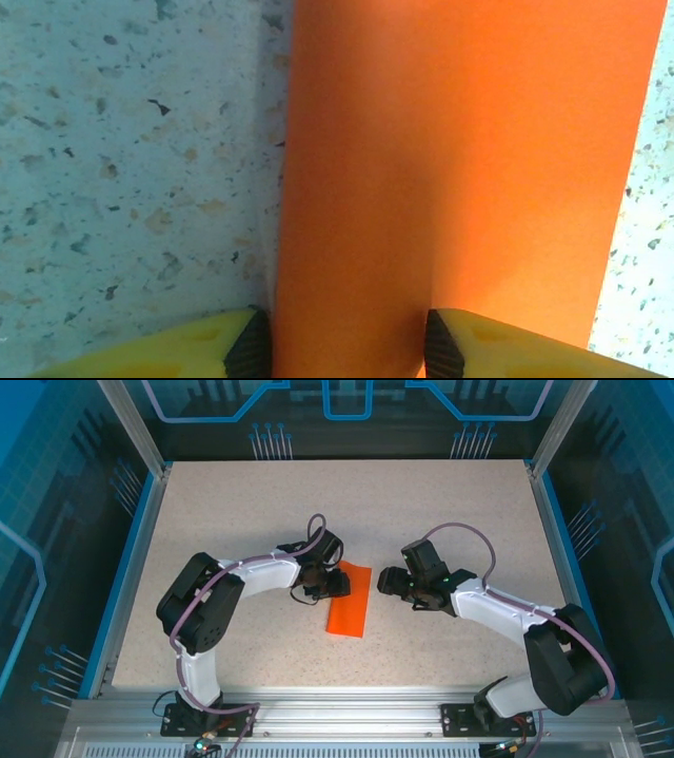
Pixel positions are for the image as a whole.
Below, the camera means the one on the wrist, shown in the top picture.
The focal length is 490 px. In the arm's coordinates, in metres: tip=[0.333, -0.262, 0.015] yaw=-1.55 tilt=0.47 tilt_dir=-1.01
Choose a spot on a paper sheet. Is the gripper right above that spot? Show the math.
Paper sheet: at (476, 104)
Going straight down, the gripper lands at: (344, 330)
Error right in the picture ≈ 0.028 m
Error up in the picture ≈ 0.042 m
Picture right, in the arm's axes = (cos(yaw), sin(yaw)) = (cos(-1.55), sin(-1.55)) = (0.021, -1.000)
Picture up, in the arm's axes = (-sin(yaw), cos(yaw)) = (1.000, 0.021)
Move = error right * picture right + error up * picture up = 0.028 * (0.021, -1.000) + 0.042 * (1.000, 0.021) = (0.043, -0.027) m
Goal = tip + move = (0.333, -0.262) + (0.043, -0.027) = (0.376, -0.289) m
Length of the move = sqrt(0.043^2 + (-0.027)^2) = 0.051 m
Lined up (within 0.02 m)? 0.051 >= 0.02, so no
